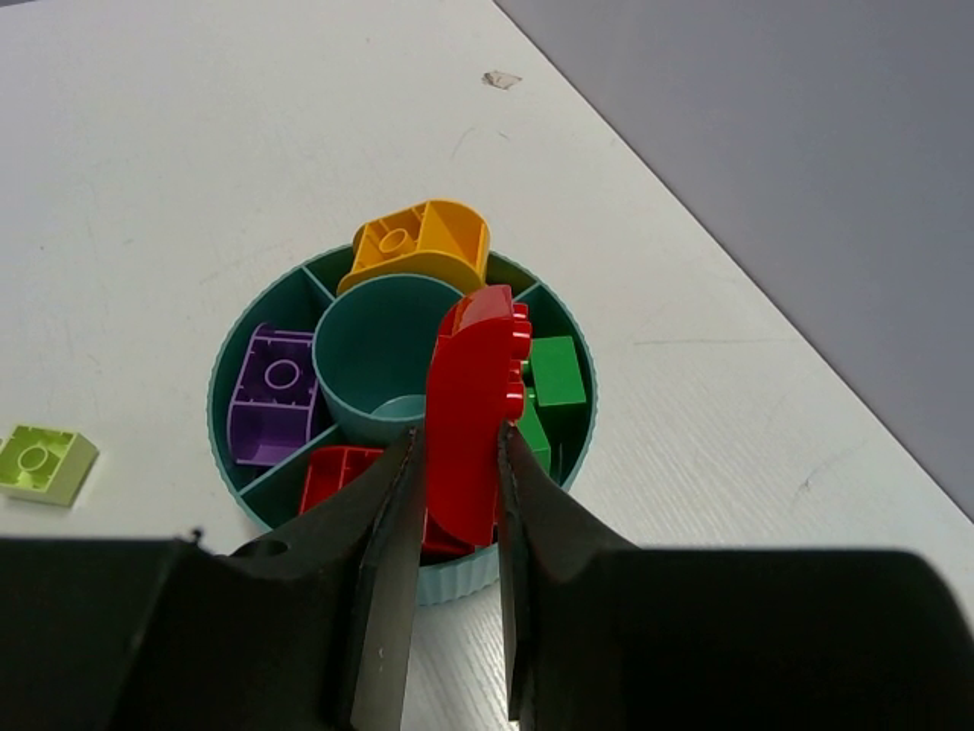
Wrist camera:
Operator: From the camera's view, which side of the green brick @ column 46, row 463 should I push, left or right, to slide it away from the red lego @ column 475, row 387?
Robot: Right.
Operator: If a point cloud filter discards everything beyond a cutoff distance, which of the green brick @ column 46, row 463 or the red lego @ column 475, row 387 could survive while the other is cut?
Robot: The red lego.
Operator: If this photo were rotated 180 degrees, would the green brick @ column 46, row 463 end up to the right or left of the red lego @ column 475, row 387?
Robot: Right.
